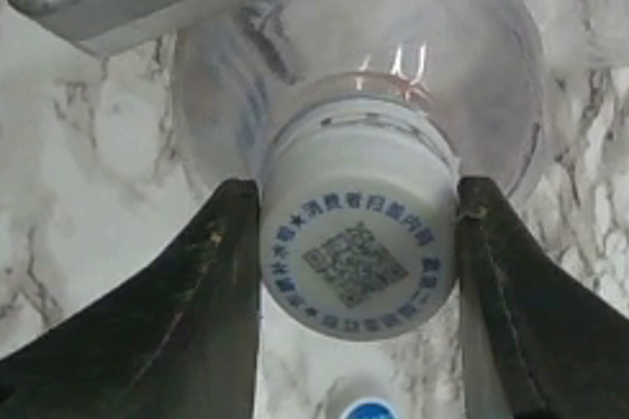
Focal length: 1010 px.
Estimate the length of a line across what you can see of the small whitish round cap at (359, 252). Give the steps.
True size ≈ 3.6 cm
Edge pixels: (359, 98), (359, 338)
Apparent size = 338 - 98 = 240 px
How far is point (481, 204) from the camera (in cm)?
12.8
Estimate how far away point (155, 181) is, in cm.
42.1
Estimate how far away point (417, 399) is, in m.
0.454
